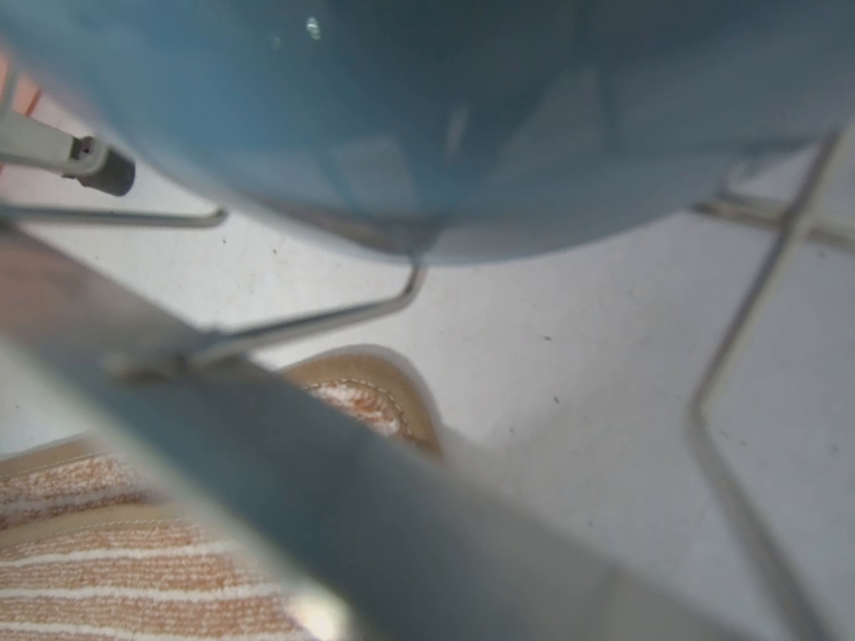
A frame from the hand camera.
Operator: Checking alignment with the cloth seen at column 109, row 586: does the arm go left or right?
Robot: Left
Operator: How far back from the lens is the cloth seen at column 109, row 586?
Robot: About 130 millimeters
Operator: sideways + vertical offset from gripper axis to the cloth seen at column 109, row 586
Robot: Left 113 millimeters, down 42 millimeters
